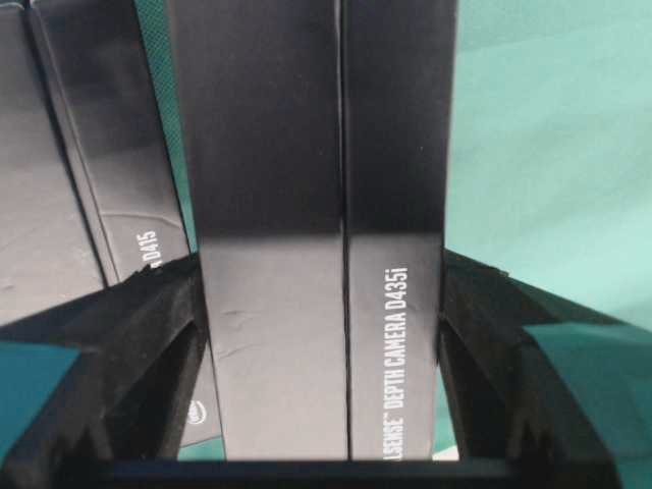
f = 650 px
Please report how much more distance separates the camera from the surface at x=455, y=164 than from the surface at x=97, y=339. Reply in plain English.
The surface at x=455, y=164 sits 0.195 metres further back.
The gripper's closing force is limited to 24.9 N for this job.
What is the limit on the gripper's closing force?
24.9 N
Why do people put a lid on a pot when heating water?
A lid keeps heat in, so the water boils sooner.
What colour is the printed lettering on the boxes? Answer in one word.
White
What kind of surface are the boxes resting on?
They are resting on a green surface that looks like fabric.
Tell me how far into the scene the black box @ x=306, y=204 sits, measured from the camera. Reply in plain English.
I'd say 0.135 metres.
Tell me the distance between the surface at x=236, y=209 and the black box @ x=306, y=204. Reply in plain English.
Approximately 0.014 metres.
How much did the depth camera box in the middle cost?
Can't tell from the photo.
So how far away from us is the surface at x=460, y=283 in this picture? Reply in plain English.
Approximately 0.135 metres.
